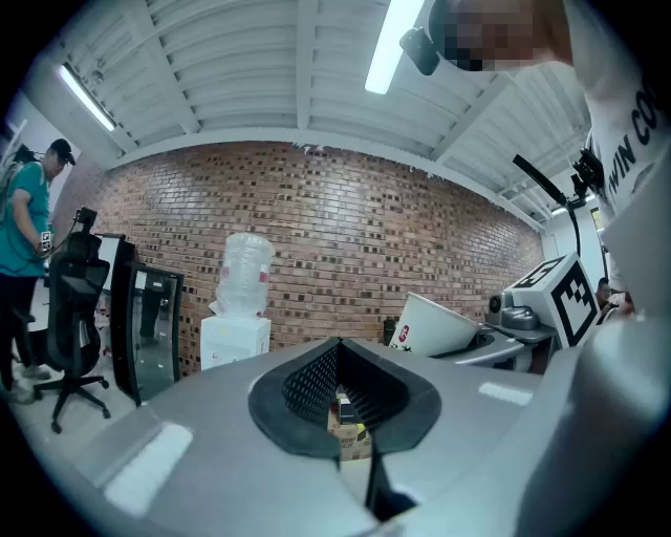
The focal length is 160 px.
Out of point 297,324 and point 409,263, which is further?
point 409,263

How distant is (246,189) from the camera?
3.730 feet

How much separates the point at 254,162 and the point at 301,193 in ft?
1.93

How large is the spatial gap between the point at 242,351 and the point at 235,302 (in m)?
0.24

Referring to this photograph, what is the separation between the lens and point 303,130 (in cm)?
133.2

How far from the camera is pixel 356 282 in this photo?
3.767 ft

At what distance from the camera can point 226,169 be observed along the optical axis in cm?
113.7

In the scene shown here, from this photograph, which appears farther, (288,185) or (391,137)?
(391,137)

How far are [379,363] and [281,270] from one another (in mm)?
1094

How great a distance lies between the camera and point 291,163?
48.76 inches

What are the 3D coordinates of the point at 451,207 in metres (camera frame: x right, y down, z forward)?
(1.241, -0.646, 1.445)

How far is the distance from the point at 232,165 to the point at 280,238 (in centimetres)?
91.4

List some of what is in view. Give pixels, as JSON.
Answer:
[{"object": "cup", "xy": [432, 327]}]

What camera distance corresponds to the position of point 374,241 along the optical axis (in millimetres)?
1224

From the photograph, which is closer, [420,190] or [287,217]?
[287,217]

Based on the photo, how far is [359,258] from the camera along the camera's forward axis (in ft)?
3.87

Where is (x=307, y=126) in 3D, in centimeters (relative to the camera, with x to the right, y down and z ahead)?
(-31.8, -150.1, 135.0)

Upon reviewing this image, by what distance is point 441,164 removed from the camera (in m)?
1.58
